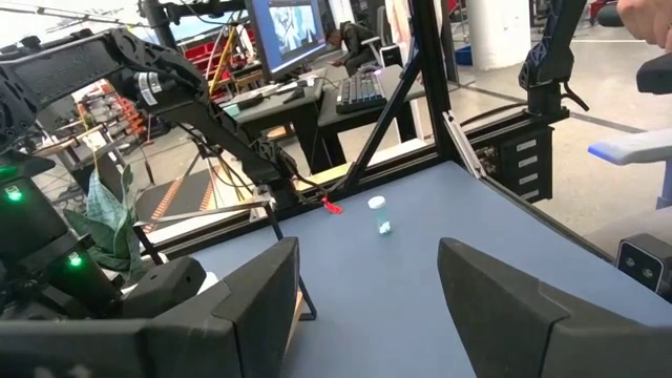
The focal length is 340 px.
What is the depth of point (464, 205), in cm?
58.1
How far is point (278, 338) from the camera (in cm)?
8.3
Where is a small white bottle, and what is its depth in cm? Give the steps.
Location: (376, 203)
Edge pixels: (375, 196), (384, 233)
Size in pixels = √((384 - 375)² + (233 - 196)²) = 38 px
Physical size ≈ 6.5 cm
Distance from the camera = focal length × physical size / size in pixels = 340 × 6.5 / 38 = 58.2 cm
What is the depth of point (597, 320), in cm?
5.7
